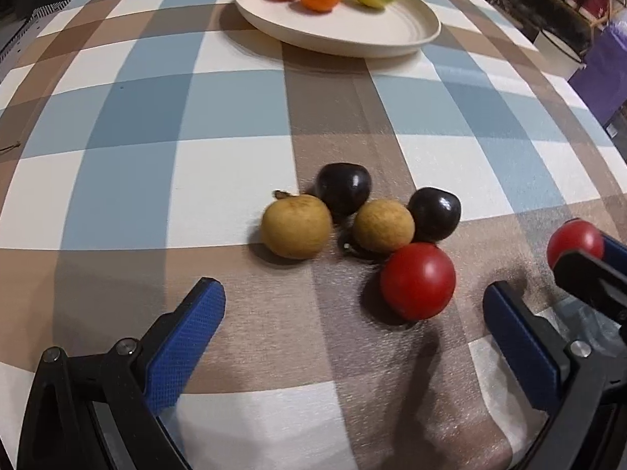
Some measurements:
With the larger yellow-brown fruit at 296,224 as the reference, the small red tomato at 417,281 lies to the right in the picture.
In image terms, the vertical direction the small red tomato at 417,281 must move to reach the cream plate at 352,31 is up.
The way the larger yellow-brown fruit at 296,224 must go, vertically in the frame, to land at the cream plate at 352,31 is up.
